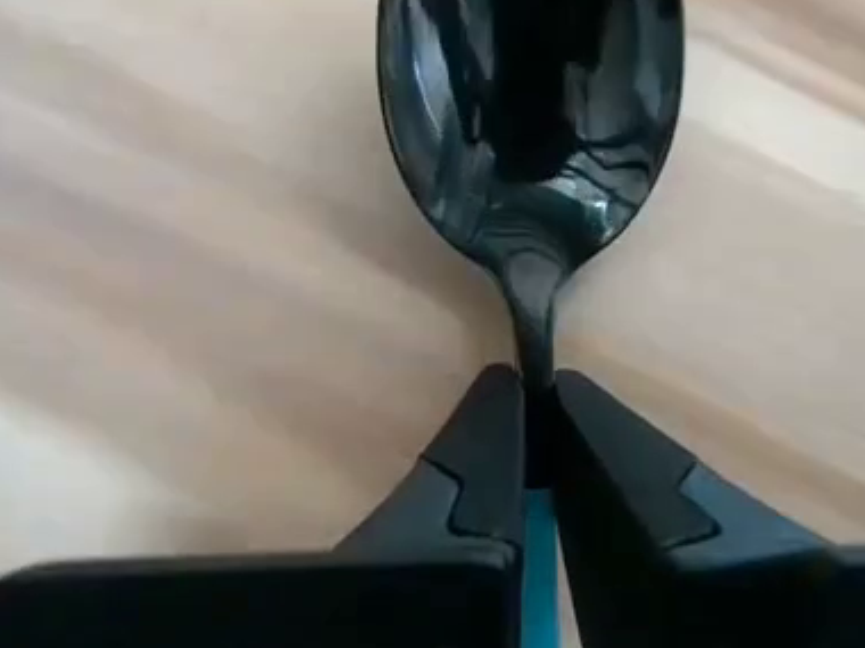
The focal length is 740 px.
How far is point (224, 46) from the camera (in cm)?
11.8
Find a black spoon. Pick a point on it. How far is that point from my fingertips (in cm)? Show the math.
Where the fingertips would meet: at (552, 393), depth ≈ 10.9 cm
Black spoon: at (529, 32), depth ≈ 9.3 cm
Ahead = object depth - fingertip depth = 9.3 - 10.9 = -1.6 cm
Right of the fingertips ≈ -0.4 cm
Down from the fingertips ≈ -4.8 cm
Distance = √(ahead² + right² + down²) = √((-1.6)² + (-0.4)² + (-4.8)²) = 5.1 cm
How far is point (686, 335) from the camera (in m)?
0.111
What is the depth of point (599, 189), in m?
0.097
